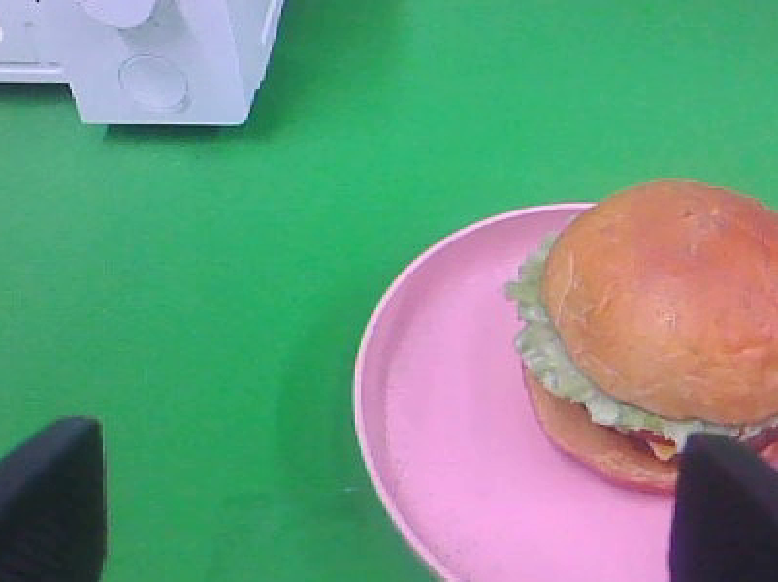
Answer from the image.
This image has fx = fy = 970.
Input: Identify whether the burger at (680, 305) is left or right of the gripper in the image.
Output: The answer is right.
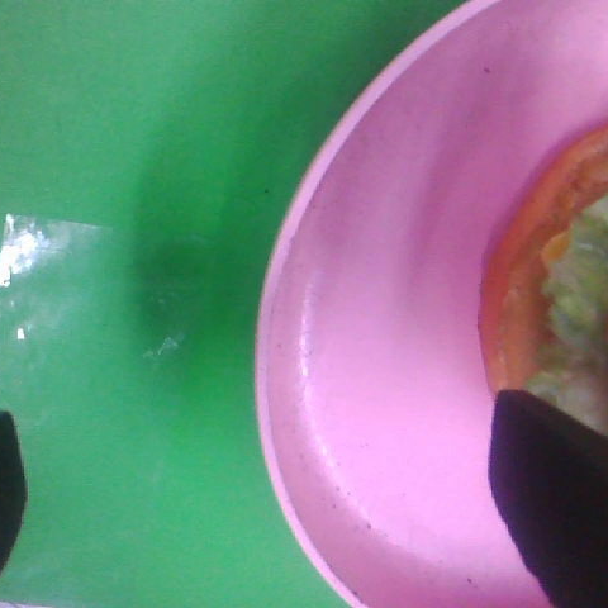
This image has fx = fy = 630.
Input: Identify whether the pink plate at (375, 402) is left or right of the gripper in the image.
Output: The answer is right.
